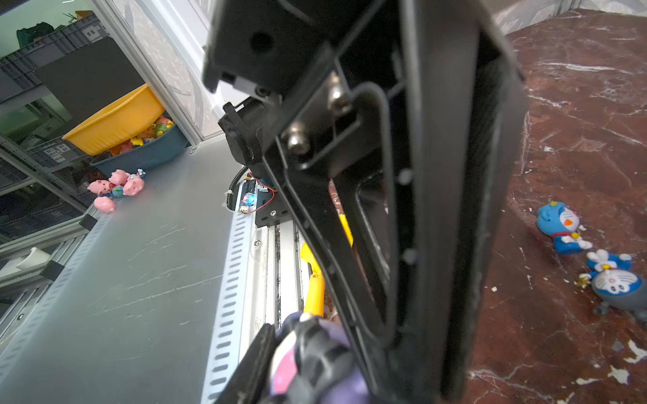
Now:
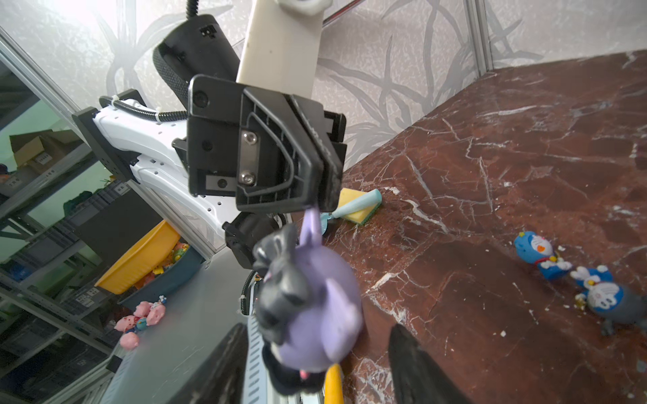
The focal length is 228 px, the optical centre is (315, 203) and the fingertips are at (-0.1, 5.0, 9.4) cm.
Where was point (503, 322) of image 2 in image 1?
[497, 279]
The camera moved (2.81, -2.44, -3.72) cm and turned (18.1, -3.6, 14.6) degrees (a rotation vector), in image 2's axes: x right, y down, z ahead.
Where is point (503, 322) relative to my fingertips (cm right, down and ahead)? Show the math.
Same point in image 1: (497, 279)
Lens distortion: small
Without the rotation = (497, 279) rotated by (-18.1, 3.6, -14.6) degrees = (577, 313)
Disparity in x = 577 − 503 = 74 px
Pixels from centre = 577 − 315 = 262 px
Depth = (focal length × move right − pixels from centre × move ahead) / disparity = (228 × 2.81 − 262 × (-3.72)) / 74 = (640.68 − (-974.64)) / 74 = 1615.32 / 74 = 21.8 cm
Right of the camera ≈ 18.0 cm
Down from the camera ≈ 10.8 cm
Offset = (right, down, depth) − fingertips = (18.0, 10.8, 21.8) − (-0.1, 5.0, 9.4) = (18.1, 5.8, 12.4) cm
Is that point where the fingertips would close? no
